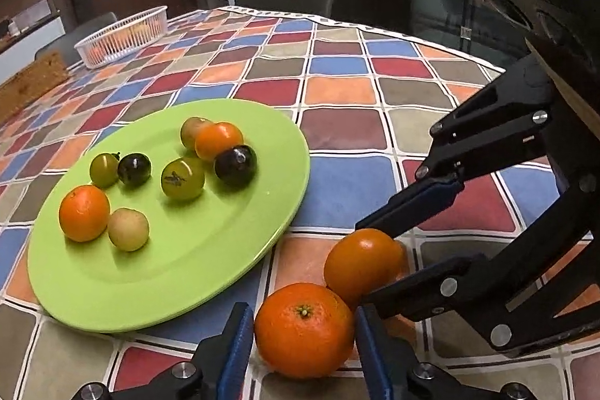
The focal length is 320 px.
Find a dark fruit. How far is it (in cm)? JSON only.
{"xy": [236, 162], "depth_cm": 19.3}
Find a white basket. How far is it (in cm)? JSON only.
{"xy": [121, 39], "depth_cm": 53.6}
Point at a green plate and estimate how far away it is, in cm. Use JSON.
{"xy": [202, 244], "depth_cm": 17.7}
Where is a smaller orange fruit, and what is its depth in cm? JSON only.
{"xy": [219, 136], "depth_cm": 20.6}
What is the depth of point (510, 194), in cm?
18.8
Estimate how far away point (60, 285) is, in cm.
15.2
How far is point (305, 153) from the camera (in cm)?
19.7
